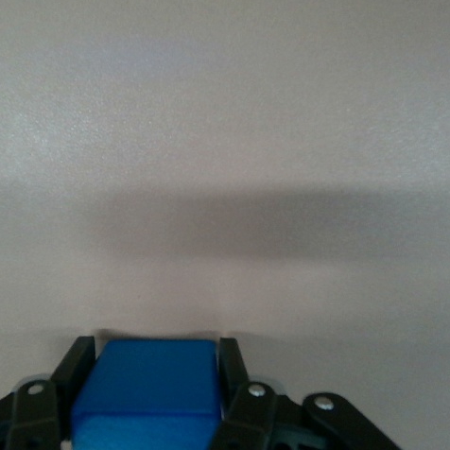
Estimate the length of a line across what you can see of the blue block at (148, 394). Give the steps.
Physical span: about 4.8 cm
Endpoints: (78, 394), (219, 394)
Apparent span = 219 - 78 = 141 px
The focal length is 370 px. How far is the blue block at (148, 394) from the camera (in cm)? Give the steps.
Distance from the camera = focal length * physical span / apparent span = 370 * 4.8 / 141 = 12.6 cm
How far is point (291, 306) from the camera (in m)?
0.16
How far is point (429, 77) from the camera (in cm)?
14.2
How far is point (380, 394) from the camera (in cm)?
16.1
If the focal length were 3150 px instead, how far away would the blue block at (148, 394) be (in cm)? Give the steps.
Distance from the camera = focal length * physical span / apparent span = 3150 * 4.8 / 141 = 107.2 cm
